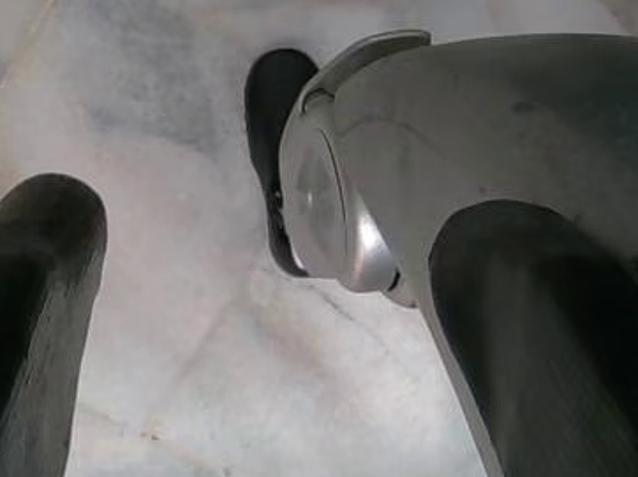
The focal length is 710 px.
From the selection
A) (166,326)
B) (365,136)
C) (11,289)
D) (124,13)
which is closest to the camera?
(11,289)

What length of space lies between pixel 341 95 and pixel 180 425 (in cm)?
46.9

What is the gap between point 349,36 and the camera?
580 mm

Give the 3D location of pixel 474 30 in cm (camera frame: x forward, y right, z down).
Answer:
(59.4, 12.7, -17.1)

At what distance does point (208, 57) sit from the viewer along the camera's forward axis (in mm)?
569

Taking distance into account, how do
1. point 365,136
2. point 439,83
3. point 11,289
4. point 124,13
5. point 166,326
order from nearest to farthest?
1. point 11,289
2. point 439,83
3. point 365,136
4. point 124,13
5. point 166,326

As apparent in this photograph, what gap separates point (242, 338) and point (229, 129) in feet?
0.609

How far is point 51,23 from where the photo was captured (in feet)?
1.789

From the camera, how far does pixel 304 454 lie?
66.6 cm

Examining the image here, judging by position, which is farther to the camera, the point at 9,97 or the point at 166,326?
the point at 166,326

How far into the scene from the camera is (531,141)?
0.141 meters

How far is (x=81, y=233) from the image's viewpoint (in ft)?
0.296

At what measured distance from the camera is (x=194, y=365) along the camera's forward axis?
2.076ft

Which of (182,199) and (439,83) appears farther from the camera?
(182,199)

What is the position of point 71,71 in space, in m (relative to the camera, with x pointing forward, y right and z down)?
(0.557, -0.204, -0.137)

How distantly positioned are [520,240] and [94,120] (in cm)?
53.3

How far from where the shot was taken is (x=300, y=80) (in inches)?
22.46

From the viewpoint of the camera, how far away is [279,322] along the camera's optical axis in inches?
24.88

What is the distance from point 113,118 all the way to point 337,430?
1.124ft

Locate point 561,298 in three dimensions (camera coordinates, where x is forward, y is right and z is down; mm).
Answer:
(79, 25, 6)

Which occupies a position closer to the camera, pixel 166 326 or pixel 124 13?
pixel 124 13

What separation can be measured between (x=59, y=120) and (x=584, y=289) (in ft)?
1.818

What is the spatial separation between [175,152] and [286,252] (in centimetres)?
12.6
